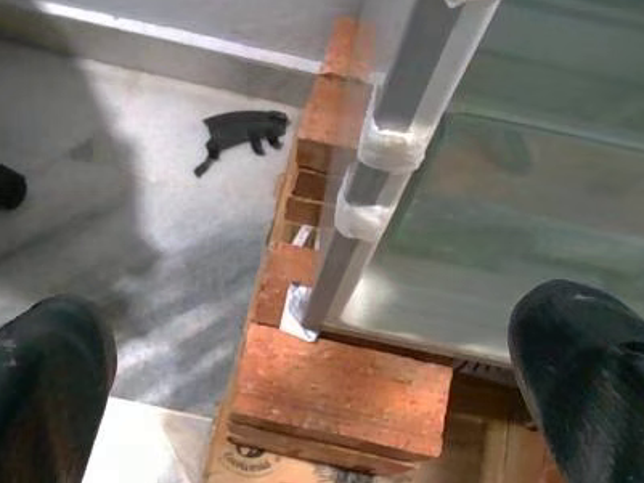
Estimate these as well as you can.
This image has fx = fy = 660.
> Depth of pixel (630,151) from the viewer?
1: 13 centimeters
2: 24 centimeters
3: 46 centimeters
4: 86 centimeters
3
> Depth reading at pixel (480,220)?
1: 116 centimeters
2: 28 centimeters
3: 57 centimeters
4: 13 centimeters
3
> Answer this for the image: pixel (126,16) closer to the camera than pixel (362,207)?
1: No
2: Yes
1
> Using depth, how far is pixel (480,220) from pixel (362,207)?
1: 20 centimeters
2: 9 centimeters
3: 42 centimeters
1
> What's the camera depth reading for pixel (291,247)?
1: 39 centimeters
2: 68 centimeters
2
